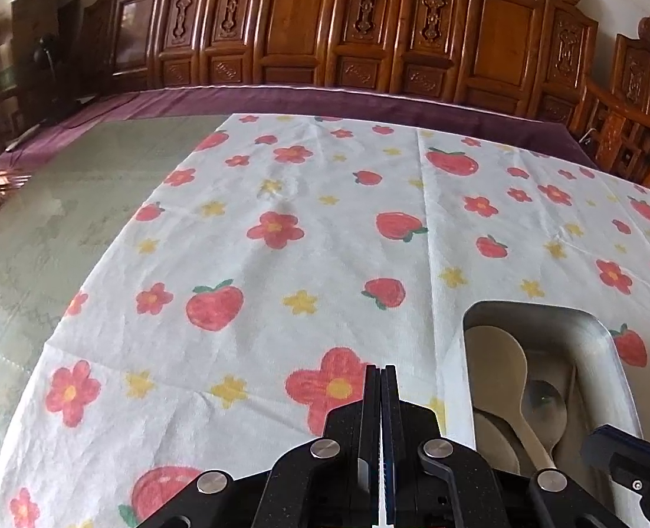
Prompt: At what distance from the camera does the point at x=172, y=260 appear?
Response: From the viewpoint of this photo, the point at x=172, y=260 is 330 millimeters away.

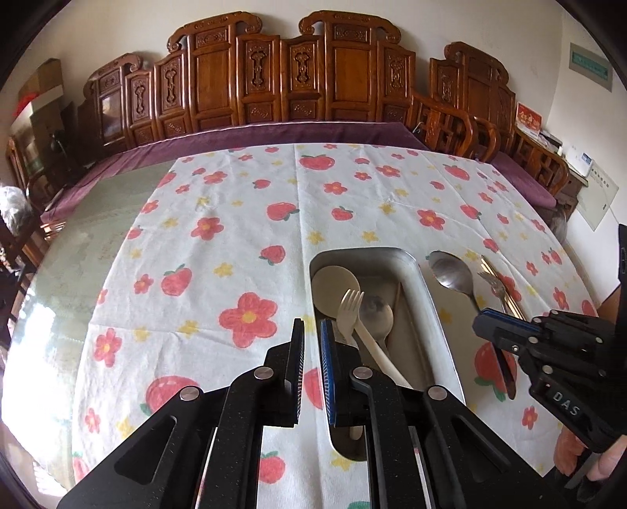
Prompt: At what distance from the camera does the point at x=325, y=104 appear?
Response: From the viewpoint of this photo, the point at x=325, y=104 is 1005 millimeters away.

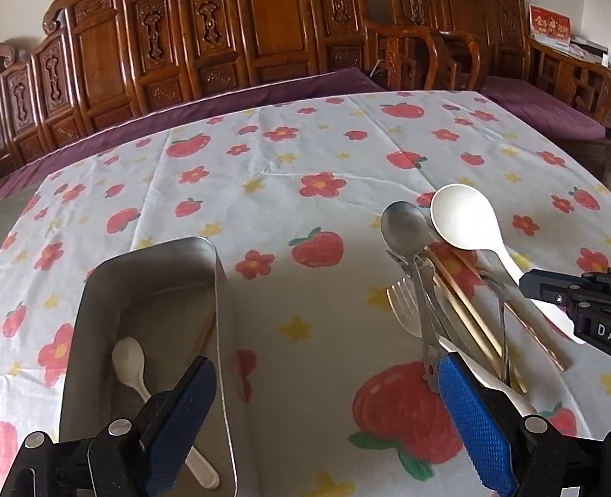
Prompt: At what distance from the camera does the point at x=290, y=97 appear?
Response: From the viewpoint of this photo, the point at x=290, y=97 is 956 millimeters away.

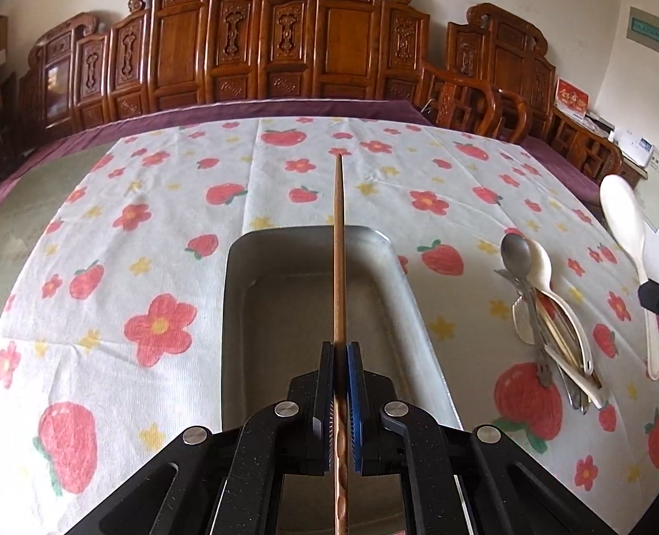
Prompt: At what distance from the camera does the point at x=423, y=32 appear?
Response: From the viewpoint of this photo, the point at x=423, y=32 is 931 millimeters away.

